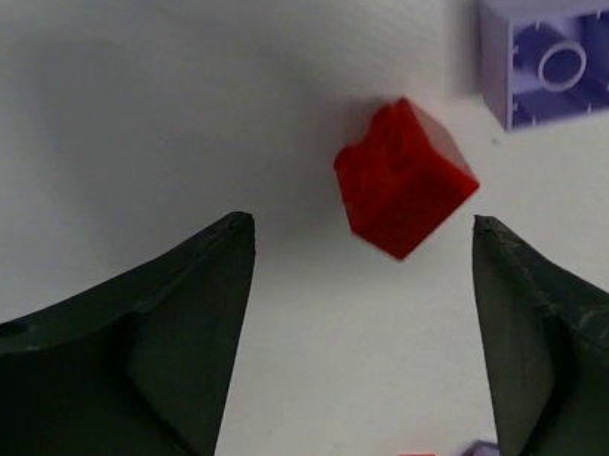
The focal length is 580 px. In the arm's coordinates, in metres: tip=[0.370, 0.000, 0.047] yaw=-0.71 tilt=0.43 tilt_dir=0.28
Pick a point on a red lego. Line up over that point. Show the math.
Red lego: at (403, 179)
Going straight down, the gripper lands at: (356, 216)
Error right in the picture: about 0.011 m
Error up in the picture: about 0.011 m
Picture right, in the arm's axes = (cos(yaw), sin(yaw)) = (cos(-0.71), sin(-0.71)) = (0.758, -0.652)
Picture up, in the arm's axes = (-sin(yaw), cos(yaw)) = (0.652, 0.758)
Move = error right * picture right + error up * picture up = 0.011 * (0.758, -0.652) + 0.011 * (0.652, 0.758) = (0.016, 0.001) m
Goal = tip + move = (0.370, 0.000) + (0.016, 0.001) = (0.386, 0.001) m
Distance to move = sqrt(0.016^2 + 0.001^2) = 0.016 m
Already lined up (within 0.02 m)? 0.016 < 0.02, so yes
